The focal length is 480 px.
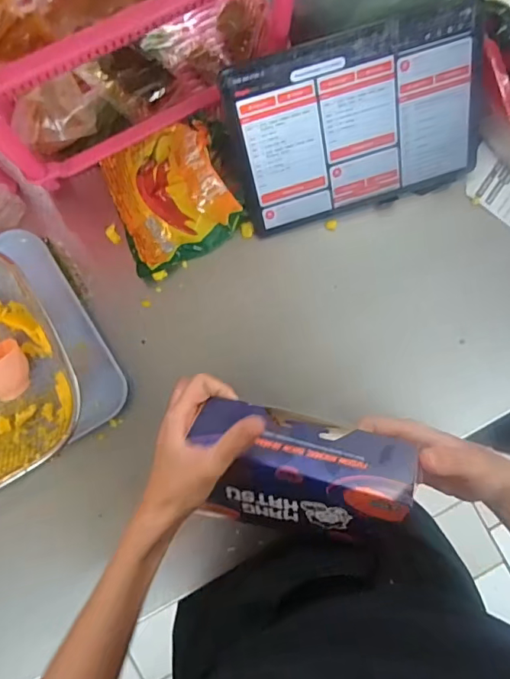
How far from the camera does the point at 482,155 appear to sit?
20.50 inches

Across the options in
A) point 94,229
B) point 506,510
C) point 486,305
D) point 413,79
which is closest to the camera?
point 506,510

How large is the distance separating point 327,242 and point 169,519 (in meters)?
0.336

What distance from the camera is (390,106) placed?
0.474 m

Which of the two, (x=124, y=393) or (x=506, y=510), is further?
(x=124, y=393)

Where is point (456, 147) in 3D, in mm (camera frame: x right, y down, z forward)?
(215, -205, 514)

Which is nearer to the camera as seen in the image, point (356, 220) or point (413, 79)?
point (413, 79)

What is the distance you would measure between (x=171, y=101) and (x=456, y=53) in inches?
11.41

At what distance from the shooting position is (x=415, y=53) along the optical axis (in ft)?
1.480

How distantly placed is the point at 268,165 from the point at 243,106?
5.8cm

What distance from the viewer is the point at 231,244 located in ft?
1.717

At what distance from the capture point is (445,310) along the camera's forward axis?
0.586 meters

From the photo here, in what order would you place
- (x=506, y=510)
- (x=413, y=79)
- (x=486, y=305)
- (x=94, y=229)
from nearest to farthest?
1. (x=506, y=510)
2. (x=413, y=79)
3. (x=94, y=229)
4. (x=486, y=305)

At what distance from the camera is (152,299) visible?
518 millimetres

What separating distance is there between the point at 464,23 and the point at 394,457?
395 millimetres

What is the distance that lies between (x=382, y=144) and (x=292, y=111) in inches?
4.13

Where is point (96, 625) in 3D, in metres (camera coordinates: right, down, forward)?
(-0.110, 0.199, 0.335)

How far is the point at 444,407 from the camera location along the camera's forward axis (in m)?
0.598

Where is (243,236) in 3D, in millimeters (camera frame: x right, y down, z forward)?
(-13, -112, 522)

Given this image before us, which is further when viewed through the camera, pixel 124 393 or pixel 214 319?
pixel 214 319

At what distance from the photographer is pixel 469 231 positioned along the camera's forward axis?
0.554 metres

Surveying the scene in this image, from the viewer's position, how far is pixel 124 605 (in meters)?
0.346

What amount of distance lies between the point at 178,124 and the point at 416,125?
0.242m
